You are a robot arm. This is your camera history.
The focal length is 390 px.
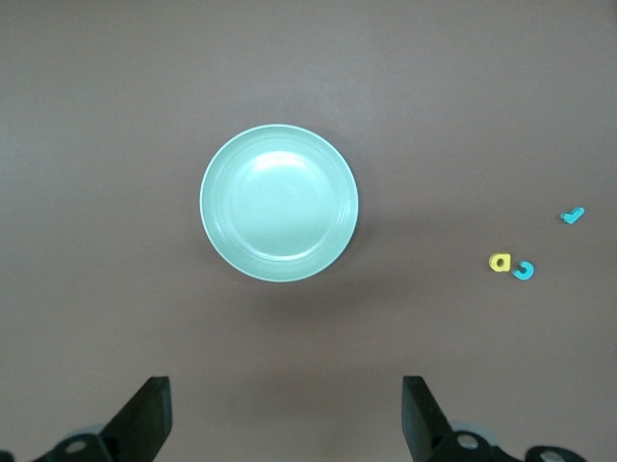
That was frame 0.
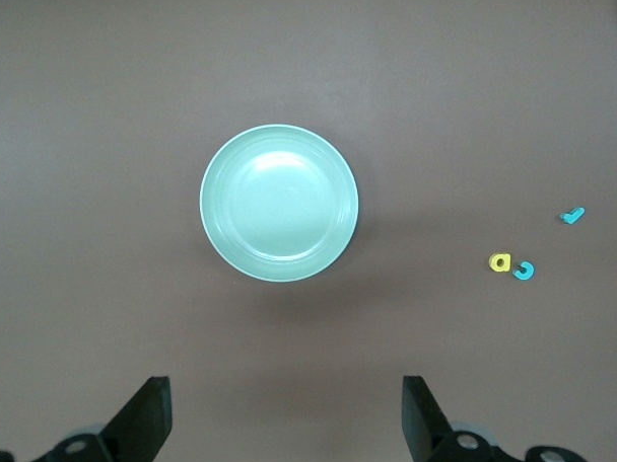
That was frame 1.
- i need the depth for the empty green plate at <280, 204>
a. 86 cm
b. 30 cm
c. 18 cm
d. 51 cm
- d
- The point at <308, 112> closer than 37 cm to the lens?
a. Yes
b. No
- b
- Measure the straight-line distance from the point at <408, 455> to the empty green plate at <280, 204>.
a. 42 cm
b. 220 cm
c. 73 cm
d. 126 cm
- a
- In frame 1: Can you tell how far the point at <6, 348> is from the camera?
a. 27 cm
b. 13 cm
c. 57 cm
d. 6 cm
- c
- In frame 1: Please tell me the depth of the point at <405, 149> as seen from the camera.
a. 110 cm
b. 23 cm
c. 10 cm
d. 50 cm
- d
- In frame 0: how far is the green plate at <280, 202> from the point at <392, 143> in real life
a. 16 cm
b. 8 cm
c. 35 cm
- a
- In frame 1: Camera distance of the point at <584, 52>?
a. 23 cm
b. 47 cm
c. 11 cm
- b
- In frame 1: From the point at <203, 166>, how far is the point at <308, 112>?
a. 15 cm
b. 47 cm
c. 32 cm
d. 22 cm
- a
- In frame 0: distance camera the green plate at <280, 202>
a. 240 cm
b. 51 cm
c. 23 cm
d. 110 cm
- b
